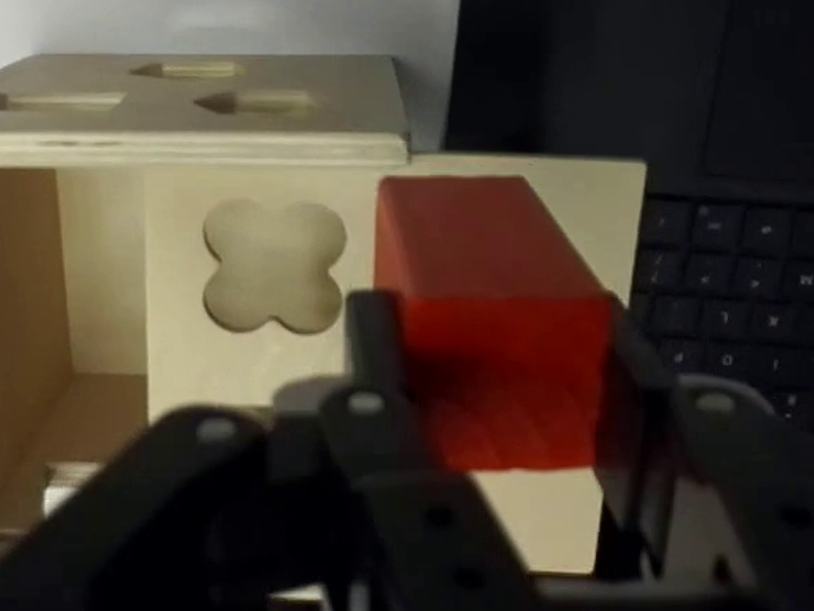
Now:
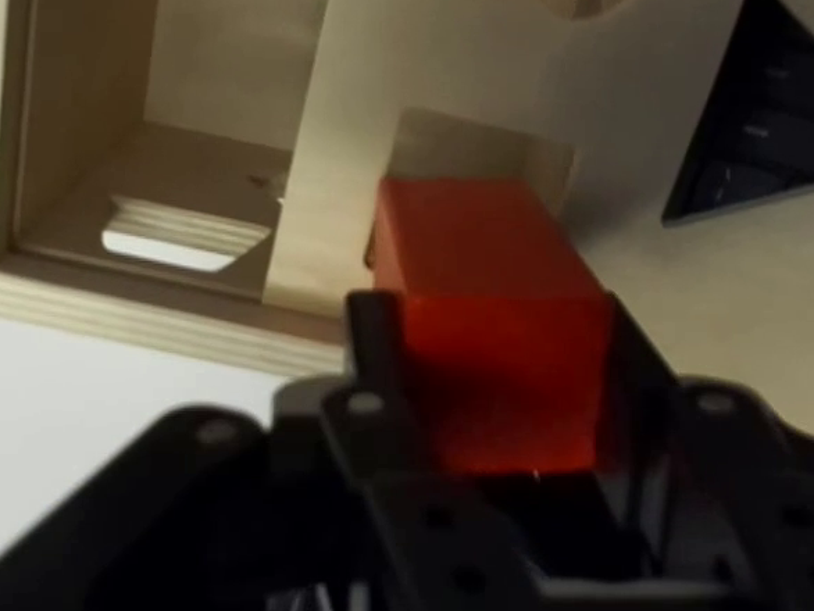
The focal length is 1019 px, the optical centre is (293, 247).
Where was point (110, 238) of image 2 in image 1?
[48, 497]
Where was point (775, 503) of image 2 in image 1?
on the gripper
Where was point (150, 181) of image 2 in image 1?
[76, 438]
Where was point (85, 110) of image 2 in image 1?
[16, 404]
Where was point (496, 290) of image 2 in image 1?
moved
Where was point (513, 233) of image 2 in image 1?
moved
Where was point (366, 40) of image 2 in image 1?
[178, 365]
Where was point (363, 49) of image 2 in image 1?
[178, 371]
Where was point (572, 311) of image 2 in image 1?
on the gripper
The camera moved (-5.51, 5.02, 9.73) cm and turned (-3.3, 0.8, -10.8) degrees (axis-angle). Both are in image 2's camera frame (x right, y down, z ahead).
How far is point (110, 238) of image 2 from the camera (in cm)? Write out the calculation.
Match in image 1: (48, 497)
Lens distortion: small
Corrected for the turn = (48, 497) rotated by (3.3, -0.8, 10.8) degrees = (-1, 386)
Shift in y = 386 - 238 = 148 px
Pixels from centre = 386 - 247 = 139 px
Depth = (focal length * move down - pixels from centre * move ahead) / shift = (1019 * 5.02 - 139 * 9.73) / 148 = (5115.38 - 1352.47) / 148 = 3762.91 / 148 = 25.4 cm
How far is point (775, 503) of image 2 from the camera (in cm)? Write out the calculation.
Match in image 1: it moves with the camera, so can't triangulate
Depth by eye: about 9.9 cm
